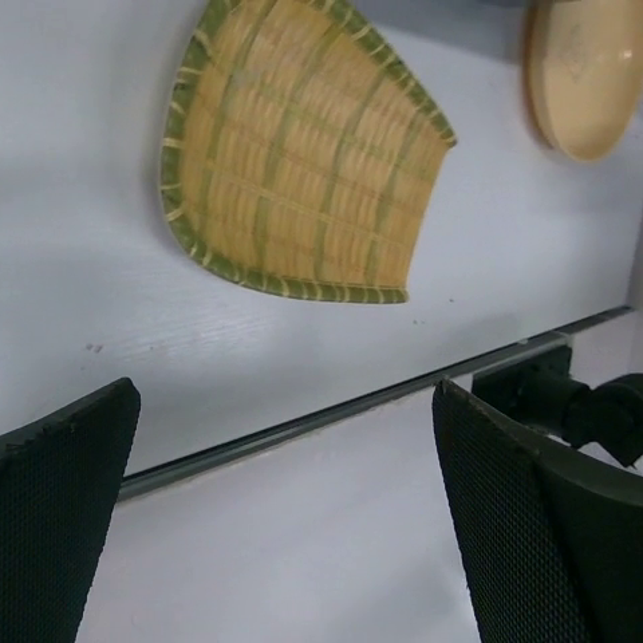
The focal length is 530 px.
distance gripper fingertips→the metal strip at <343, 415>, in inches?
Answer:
Approximately 10.6 in
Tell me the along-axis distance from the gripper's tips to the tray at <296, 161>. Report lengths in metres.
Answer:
Approximately 0.203 m
